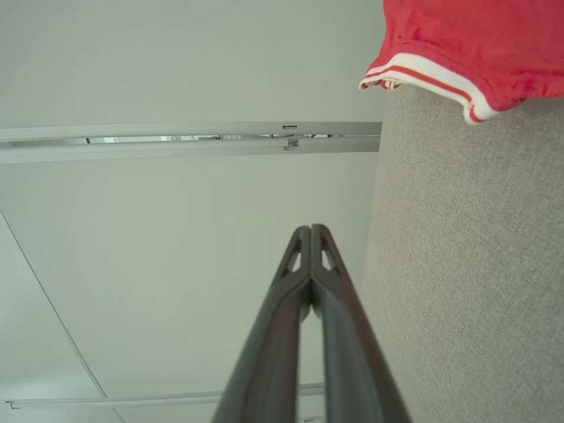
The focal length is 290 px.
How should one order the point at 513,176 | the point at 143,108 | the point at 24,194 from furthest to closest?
the point at 24,194 → the point at 143,108 → the point at 513,176

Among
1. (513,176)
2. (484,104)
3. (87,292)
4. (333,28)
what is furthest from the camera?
(87,292)

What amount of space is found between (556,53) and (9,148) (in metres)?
0.985

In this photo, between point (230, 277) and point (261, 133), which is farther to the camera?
point (230, 277)

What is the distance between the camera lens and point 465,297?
203mm

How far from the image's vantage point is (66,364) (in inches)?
42.47

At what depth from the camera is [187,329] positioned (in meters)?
1.003

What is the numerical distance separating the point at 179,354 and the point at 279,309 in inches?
45.67

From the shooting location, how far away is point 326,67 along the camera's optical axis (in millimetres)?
638

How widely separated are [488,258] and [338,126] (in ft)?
1.863

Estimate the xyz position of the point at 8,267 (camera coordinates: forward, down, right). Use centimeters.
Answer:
(86.6, 16.4, -79.6)

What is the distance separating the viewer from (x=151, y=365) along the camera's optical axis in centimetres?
108.3

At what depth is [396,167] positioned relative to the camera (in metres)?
0.324

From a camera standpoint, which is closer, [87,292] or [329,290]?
[329,290]

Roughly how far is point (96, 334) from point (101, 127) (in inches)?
28.18

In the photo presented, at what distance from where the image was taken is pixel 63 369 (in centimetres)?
109.2

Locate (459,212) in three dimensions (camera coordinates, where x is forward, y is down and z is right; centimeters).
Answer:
(20.7, 0.1, 13.2)

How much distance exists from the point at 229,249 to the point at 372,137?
498 millimetres

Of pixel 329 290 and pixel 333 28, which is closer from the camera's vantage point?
pixel 329 290

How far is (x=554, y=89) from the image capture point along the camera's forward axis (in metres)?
0.104

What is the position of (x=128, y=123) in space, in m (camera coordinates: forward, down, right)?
(0.696, -0.207, -0.358)

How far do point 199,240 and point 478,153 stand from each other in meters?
0.757

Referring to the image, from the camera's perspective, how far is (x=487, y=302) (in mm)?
181
